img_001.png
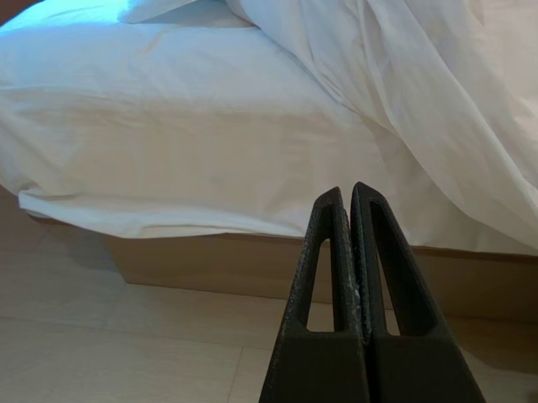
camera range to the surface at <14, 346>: 95.6 cm
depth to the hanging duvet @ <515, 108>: 37.7 cm
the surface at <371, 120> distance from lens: 54.7 cm
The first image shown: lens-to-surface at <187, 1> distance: 68.6 cm
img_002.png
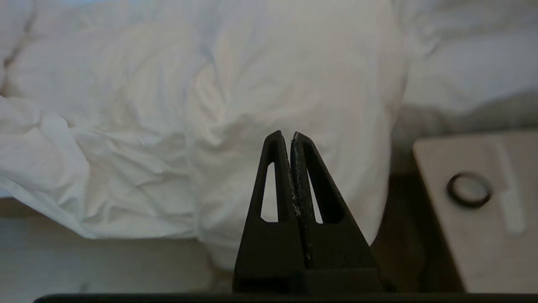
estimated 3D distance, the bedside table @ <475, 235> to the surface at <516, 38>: 37.6 cm
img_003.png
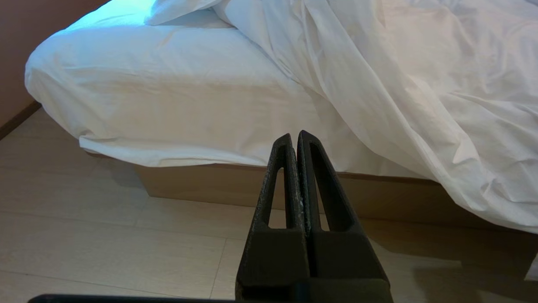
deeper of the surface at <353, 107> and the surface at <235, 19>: The surface at <235, 19>
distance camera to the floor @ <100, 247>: 88.3 cm
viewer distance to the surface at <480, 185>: 40.7 cm
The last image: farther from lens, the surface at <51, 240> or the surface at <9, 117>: The surface at <9, 117>
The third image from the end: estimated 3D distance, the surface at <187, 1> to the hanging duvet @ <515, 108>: 51.5 cm
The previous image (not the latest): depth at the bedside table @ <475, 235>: 39.7 cm
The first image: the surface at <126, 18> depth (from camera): 74.8 cm
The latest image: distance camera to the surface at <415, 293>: 74.5 cm
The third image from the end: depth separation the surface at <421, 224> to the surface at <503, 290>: 15.0 cm
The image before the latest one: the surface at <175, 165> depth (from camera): 49.2 cm
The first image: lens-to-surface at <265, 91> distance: 58.6 cm
